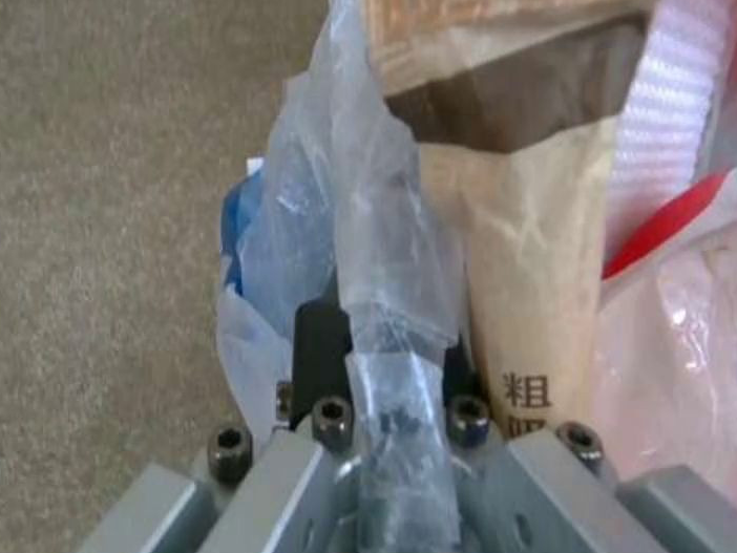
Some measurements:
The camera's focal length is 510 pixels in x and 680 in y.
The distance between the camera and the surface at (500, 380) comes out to 11.3 cm.
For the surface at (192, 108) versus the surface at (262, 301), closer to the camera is the surface at (262, 301).
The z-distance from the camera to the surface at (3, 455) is 32.3 cm.
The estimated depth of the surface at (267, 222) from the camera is 15.9 cm.
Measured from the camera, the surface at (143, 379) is 37.7 cm away.
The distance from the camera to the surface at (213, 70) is 48.3 cm.
